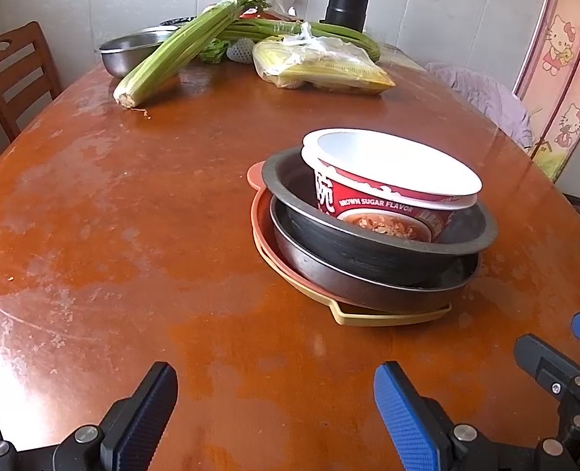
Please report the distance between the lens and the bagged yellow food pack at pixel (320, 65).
~449 mm.
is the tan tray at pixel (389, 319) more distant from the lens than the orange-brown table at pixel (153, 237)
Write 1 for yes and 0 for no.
0
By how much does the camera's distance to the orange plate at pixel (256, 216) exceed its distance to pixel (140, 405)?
~121 mm.
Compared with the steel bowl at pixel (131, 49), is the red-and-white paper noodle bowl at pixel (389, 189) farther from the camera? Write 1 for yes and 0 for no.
0
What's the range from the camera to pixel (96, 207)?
~243 mm.
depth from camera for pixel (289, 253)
~169 mm.
